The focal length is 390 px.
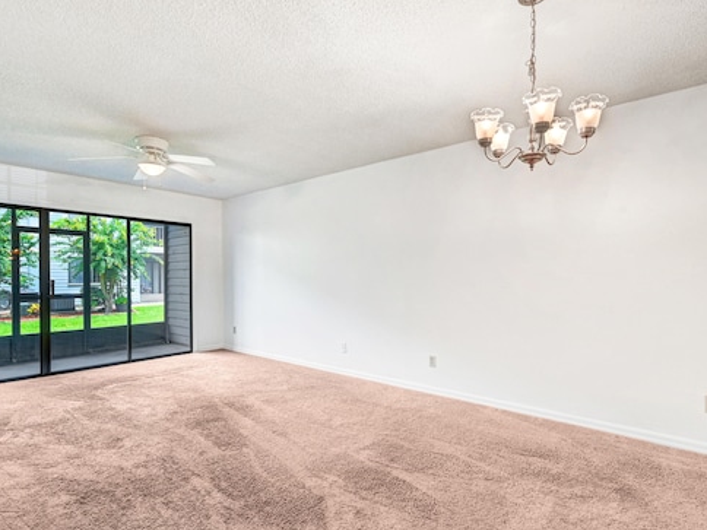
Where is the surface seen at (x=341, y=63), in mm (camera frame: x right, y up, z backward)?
(-78, 1284, -2557)

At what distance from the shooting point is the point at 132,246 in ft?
19.7

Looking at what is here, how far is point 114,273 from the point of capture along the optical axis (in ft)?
19.9

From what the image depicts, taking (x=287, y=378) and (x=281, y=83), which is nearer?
(x=281, y=83)

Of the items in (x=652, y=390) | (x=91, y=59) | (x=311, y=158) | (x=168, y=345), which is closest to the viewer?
(x=91, y=59)

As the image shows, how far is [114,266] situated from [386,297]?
426cm

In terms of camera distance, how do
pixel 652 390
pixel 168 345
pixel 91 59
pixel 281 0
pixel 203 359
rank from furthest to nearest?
pixel 168 345 → pixel 203 359 → pixel 652 390 → pixel 91 59 → pixel 281 0

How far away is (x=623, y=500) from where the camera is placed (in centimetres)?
217

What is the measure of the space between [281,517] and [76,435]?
2.10m

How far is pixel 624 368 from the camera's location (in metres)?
3.09

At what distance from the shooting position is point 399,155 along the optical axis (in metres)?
4.51

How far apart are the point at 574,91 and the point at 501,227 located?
50.2 inches

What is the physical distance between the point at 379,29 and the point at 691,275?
2.76 metres

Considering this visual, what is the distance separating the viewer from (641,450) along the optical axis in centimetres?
279

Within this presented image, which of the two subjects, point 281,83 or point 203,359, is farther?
point 203,359

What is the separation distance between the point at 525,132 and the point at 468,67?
1.38 metres

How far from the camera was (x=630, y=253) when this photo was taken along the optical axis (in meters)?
3.08

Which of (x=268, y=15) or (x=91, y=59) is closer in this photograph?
(x=268, y=15)

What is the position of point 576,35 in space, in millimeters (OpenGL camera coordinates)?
(1270, 1303, -2269)

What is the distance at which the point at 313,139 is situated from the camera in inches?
155

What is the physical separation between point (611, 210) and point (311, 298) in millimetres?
3602

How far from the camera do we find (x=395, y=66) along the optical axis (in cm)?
260

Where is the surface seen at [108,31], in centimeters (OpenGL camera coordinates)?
(-135, 128, -223)
